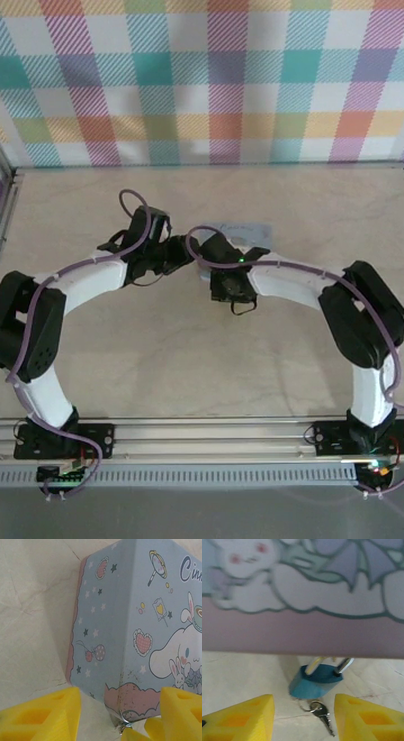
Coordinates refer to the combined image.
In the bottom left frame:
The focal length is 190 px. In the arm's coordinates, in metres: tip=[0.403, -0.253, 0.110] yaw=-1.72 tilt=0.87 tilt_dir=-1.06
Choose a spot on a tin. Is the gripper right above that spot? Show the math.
Tin: pixel (150, 619)
Where the gripper would land: (48, 671)
Error right in the image: about 0.036 m
Error up in the image: about 0.040 m
Image right, in the arm's axes = (cos(yaw), sin(yaw)) = (cos(-1.72), sin(-1.72)) = (-0.149, -0.989)
Image up, in the arm's axes = (-sin(yaw), cos(yaw)) = (0.989, -0.149)
Move = error right * image right + error up * image up = 0.036 * (-0.149, -0.989) + 0.040 * (0.989, -0.149) = (0.034, -0.042) m
New position = tip + move = (0.403, -0.253) + (0.034, -0.042) = (0.437, -0.295) m
Distance to move = sqrt(0.034^2 + (-0.042)^2) = 0.054 m
Lined up (within 0.02 m)? 0.054 >= 0.02, so no
